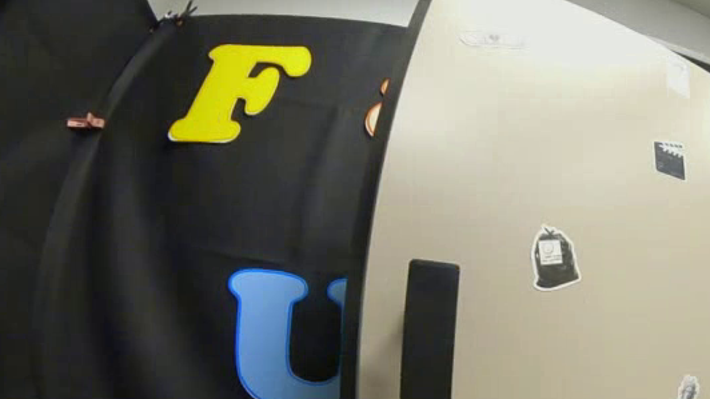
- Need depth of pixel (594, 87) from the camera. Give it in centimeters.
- roughly 37.0 cm
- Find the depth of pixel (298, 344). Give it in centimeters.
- roughly 76.1 cm
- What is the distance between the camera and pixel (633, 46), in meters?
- roughly 0.395 m
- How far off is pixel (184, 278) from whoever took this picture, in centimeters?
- roughly 81.8 cm
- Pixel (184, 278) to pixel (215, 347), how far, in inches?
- roughly 6.5 in
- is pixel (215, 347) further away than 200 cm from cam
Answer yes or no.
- no
